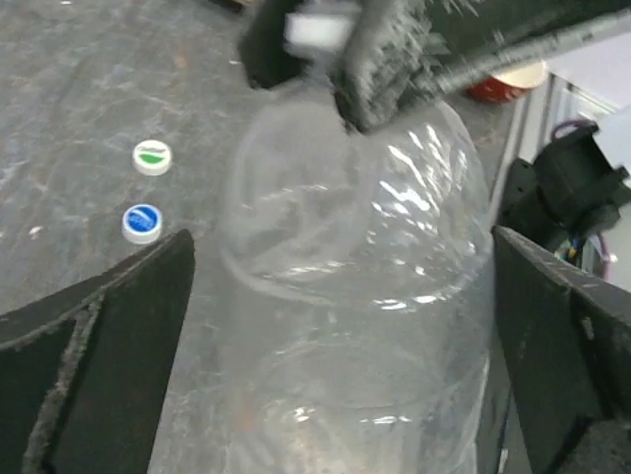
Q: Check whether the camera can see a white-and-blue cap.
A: yes
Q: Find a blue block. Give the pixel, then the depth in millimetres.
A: I'd need a view that shows the blue block, and this one doesn't.
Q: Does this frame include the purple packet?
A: no
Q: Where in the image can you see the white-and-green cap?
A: (151, 158)
